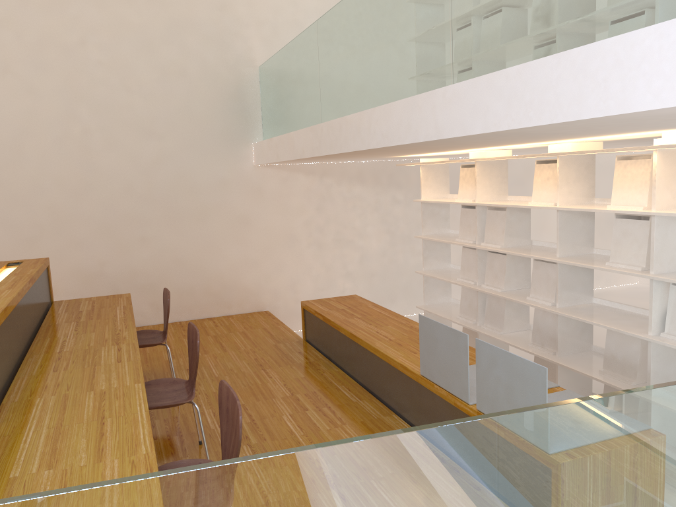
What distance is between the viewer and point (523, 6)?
7.20 ft

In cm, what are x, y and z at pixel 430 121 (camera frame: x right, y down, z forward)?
(43, -61, 268)

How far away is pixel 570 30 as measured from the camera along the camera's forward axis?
6.51 feet

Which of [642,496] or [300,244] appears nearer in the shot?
[642,496]

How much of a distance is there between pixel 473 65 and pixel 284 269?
13.4 feet

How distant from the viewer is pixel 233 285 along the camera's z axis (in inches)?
242

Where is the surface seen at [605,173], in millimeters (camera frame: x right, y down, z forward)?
(3547, -1054, 7757)

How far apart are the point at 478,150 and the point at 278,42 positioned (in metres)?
2.62

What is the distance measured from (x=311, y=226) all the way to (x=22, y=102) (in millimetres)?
2976

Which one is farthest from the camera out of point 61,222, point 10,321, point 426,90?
point 61,222

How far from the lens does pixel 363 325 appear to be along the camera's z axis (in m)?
4.18

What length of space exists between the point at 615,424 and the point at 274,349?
3474 mm

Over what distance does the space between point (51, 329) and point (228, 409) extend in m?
1.85

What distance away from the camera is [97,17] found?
541 cm

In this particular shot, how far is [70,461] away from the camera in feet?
5.72

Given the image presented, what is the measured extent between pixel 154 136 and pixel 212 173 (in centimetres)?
65

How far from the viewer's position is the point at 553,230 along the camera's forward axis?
24.8ft

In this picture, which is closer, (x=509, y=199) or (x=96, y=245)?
(x=509, y=199)

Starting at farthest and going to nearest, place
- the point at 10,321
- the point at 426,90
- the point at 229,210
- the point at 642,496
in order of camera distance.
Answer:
the point at 229,210
the point at 426,90
the point at 10,321
the point at 642,496

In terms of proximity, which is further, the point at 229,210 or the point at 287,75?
the point at 229,210

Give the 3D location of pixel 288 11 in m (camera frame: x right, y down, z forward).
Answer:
(-0.51, -2.49, 6.03)

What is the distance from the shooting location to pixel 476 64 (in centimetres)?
250

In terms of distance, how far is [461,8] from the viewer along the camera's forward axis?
256 centimetres
